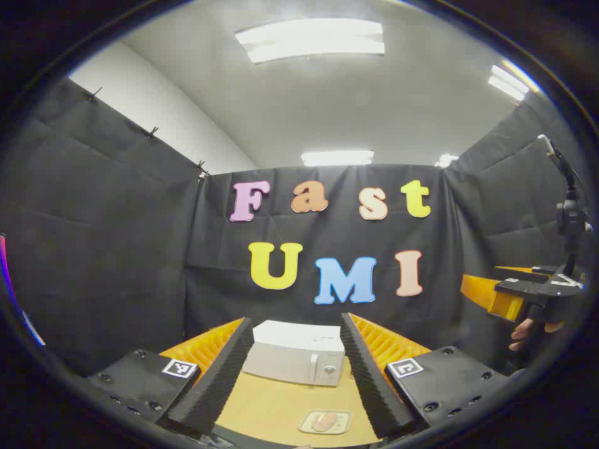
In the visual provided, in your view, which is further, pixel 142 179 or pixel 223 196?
pixel 223 196

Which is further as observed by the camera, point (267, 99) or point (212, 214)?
point (267, 99)

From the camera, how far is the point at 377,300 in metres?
1.101

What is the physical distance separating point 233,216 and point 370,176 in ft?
3.433

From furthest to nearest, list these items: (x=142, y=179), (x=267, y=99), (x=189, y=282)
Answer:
(x=267, y=99), (x=189, y=282), (x=142, y=179)

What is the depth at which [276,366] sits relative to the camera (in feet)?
2.131

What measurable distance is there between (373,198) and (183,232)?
53.86 inches

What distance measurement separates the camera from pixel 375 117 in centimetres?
226.6

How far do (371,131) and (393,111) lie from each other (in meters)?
0.545

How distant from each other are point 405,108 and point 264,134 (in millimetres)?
2119

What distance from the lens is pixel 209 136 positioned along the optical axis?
7.337 feet

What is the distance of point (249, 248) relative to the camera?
130.0 centimetres

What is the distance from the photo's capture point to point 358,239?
4.028 feet

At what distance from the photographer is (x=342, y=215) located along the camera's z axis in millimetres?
1290

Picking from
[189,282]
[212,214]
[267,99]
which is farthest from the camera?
[267,99]

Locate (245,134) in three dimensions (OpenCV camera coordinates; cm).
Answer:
(-82.7, -159.0, 272.0)

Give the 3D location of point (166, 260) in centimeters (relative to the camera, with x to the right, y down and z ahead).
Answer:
(-88.2, 26.3, 108.8)

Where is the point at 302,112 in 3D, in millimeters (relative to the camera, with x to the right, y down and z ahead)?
(51, -1722, 2307)

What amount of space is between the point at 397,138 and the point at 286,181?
2359 mm

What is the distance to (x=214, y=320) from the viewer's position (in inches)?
44.99

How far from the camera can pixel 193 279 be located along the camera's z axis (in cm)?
122.3

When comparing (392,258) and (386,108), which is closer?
(392,258)

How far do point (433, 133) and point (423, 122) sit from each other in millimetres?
340
